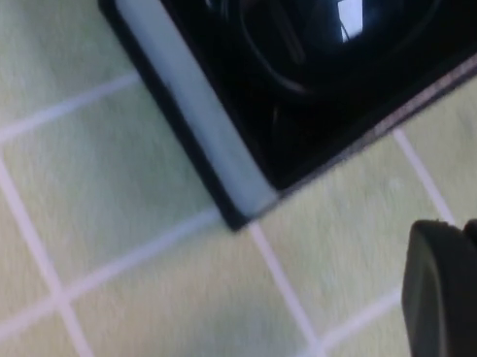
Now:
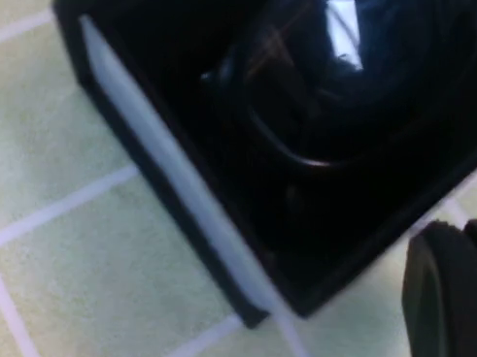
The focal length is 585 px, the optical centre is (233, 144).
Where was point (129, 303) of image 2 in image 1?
[118, 195]
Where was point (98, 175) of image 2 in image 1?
[93, 85]
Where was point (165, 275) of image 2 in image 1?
[150, 174]
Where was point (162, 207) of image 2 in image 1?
[149, 115]
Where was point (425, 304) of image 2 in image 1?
on the gripper
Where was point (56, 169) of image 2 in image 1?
[56, 78]
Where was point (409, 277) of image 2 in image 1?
on the gripper
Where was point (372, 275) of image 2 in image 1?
[331, 183]
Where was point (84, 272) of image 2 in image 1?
[78, 167]
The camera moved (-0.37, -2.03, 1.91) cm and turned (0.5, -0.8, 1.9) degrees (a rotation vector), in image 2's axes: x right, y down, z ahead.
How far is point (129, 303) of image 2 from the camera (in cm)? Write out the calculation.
In image 1: (118, 195)
Lens distortion: small
Without the rotation = (118, 195) rotated by (-0.5, 0.8, -1.9) degrees = (128, 204)
Parallax in y = 204 − 303 = -99 px
Pixels from centre = 204 − 144 = 60 px
Depth = (focal length × move down − pixels from centre × move ahead) / parallax = (585 × (-2.03) − 60 × 1.91) / (-99) = (-1187.55 − 114.6) / (-99) = -1302.15 / (-99) = 13.2 cm
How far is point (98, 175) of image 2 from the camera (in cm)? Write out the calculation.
In image 1: (93, 85)
Lens distortion: small
Without the rotation = (93, 85) rotated by (-0.5, 0.8, -1.9) degrees = (100, 95)
Parallax in y = 95 − 175 = -80 px
Pixels from centre = 95 − 144 = -49 px
Depth = (focal length × move down − pixels from centre × move ahead) / parallax = (585 × (-2.03) − (-49) × 1.91) / (-80) = (-1187.55 − (-93.59)) / (-80) = -1093.96 / (-80) = 13.7 cm
